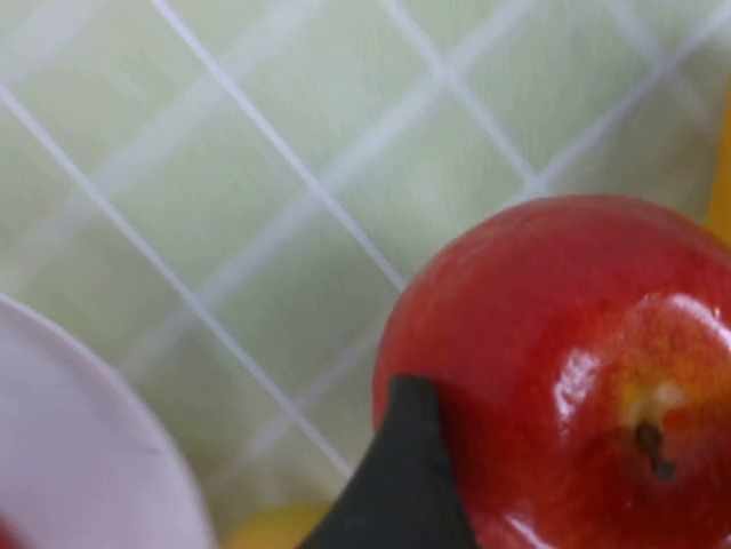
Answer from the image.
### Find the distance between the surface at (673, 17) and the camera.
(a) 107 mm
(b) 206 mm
b

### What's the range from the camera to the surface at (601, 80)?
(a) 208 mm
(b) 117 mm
a

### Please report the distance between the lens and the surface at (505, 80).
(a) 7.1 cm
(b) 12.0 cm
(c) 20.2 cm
c

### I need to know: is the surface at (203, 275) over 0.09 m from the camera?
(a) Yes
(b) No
a

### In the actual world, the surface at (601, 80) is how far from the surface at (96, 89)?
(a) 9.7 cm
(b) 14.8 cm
b

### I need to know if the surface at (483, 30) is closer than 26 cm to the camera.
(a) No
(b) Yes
b

